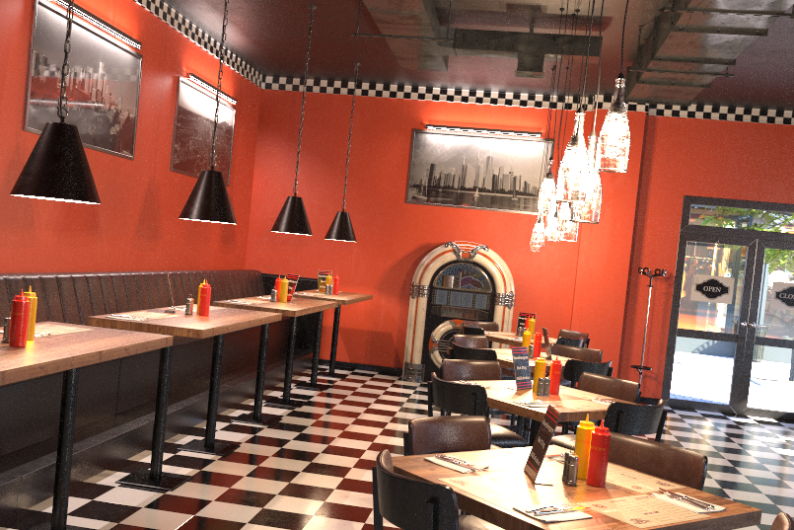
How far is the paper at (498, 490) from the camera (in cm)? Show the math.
Endpoints: (442, 481), (563, 487)
Actual size ≈ 40.7 cm
Apparent size = √((563 - 442)² + (487 - 481)²) = 121 px
Focal length ≈ 870 px
Distance from the camera = focal length × actual size / apparent size = 870 × 40.7 / 121 = 292.6 cm
